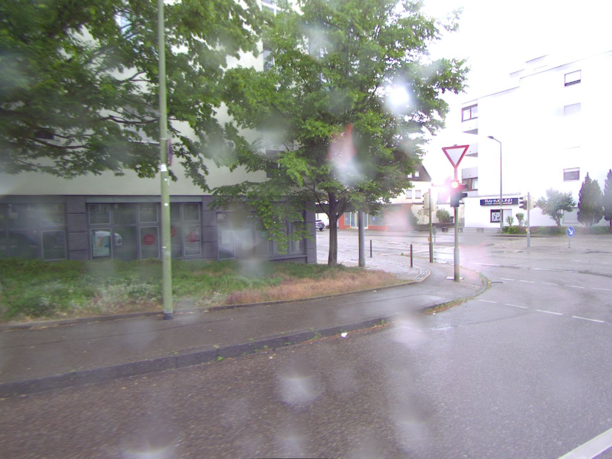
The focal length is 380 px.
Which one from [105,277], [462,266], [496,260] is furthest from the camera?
[496,260]

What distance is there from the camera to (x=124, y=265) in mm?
8985

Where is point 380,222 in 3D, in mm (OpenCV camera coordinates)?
(10057, -902, 51766)

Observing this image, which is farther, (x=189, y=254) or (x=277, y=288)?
(x=189, y=254)

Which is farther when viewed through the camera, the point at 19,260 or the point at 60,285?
the point at 19,260

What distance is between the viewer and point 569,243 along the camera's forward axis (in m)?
22.4

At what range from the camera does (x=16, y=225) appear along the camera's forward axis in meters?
9.64

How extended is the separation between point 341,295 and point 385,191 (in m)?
3.86

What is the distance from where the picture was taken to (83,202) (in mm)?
10492

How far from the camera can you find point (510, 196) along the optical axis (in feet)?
129

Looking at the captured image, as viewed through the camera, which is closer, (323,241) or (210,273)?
(210,273)

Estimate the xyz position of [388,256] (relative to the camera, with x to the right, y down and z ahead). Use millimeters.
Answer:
(4263, 1351, 19589)

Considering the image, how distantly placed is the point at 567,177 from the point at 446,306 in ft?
114

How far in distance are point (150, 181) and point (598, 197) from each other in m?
34.6

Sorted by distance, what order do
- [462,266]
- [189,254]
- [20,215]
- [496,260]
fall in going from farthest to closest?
[496,260]
[462,266]
[189,254]
[20,215]

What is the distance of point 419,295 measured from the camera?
27.4ft

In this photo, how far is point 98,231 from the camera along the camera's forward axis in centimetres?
1086

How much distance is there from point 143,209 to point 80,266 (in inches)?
131

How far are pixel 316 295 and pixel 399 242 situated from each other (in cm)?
2269

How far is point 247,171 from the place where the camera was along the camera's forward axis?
1320 cm

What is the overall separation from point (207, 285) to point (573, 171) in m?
41.1

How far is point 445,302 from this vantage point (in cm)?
826

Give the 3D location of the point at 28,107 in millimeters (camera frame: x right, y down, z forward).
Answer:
(-3816, -1610, 5063)
